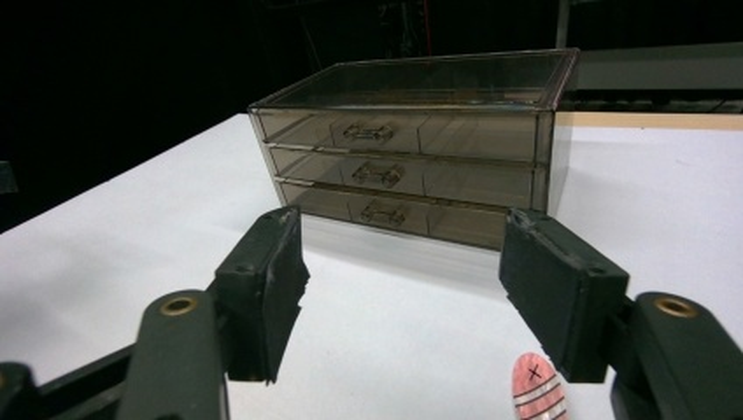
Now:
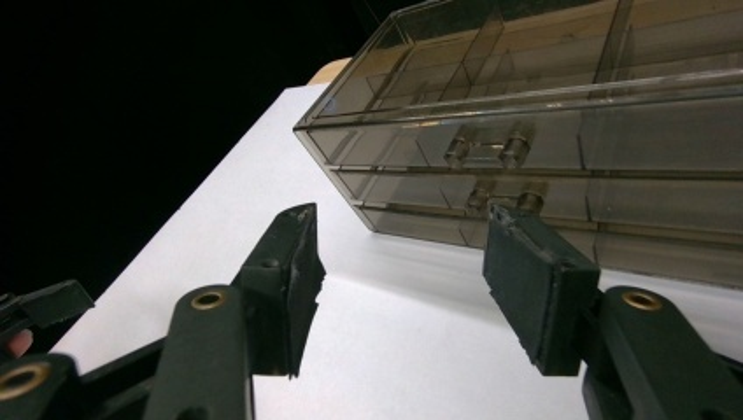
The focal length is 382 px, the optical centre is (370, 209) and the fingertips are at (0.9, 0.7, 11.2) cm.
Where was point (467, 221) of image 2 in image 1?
[353, 197]
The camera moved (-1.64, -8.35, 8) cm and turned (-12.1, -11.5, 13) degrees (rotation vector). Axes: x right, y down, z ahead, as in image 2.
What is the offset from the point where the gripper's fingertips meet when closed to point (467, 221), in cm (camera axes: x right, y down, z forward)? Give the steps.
Match in image 1: (353, 197)
Lens distortion: small
With the camera's turn undone = (353, 197) rotated by (12.1, 11.5, -13) degrees = (419, 110)
Shift in y = 110 - 221 = -111 px
Pixels from centre = 110 - 209 = -99 px
Depth = (focal length * move down - pixels from centre * move ahead) / shift = (382 * (-8.35) - (-99) * 8) / (-111) = (-3189.7 - (-792)) / (-111) = -2397.7 / (-111) = 21.6 cm
Right of the camera = (x - centre x) * depth / focal length = (467 - 370) * 21.6 / 382 = 5.5 cm
Down from the camera = (y - centre y) * depth / focal length = (221 - 209) * 21.6 / 382 = 0.7 cm
From the fingertips = (right, down, depth) - fingertips = (5.5, 0.7, 21.6) - (0.9, 0.7, 11.2) = (4.6, 0.0, 10.4) cm
Would the fingertips close on that exact spot? no
